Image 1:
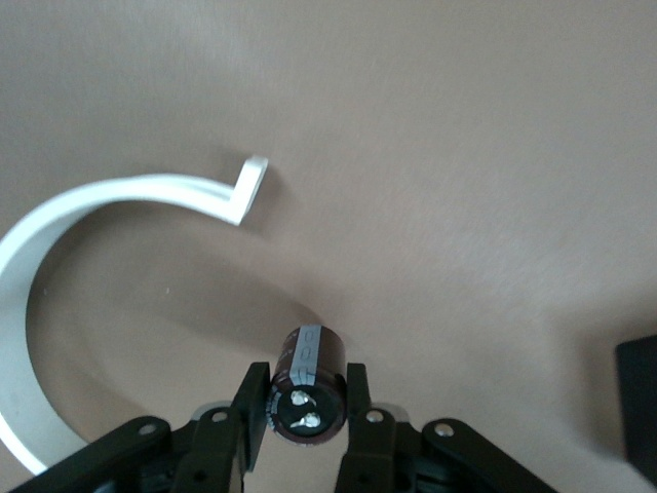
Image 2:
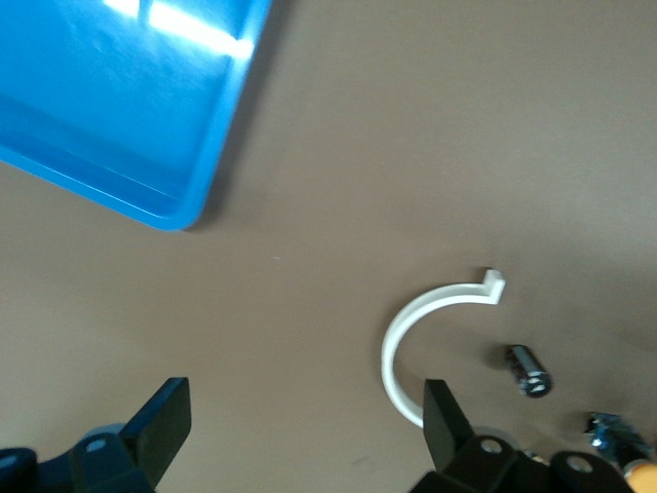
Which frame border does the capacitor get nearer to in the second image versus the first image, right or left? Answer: right
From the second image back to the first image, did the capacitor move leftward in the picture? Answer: yes
